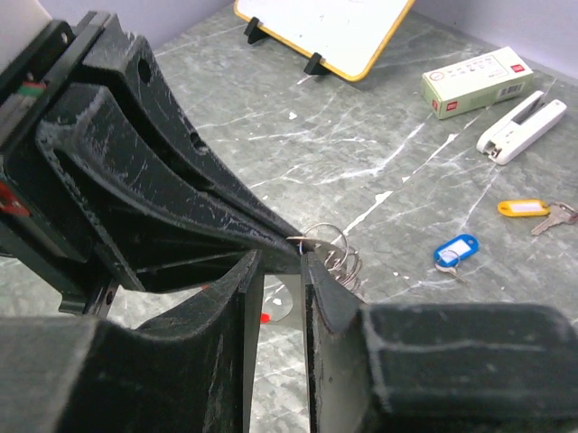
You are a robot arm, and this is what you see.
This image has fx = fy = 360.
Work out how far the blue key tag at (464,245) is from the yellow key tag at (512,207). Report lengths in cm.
6.7 cm
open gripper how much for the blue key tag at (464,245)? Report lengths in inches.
0.9 in
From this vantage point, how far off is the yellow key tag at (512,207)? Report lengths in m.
0.363 m
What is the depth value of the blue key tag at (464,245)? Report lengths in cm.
35.4 cm
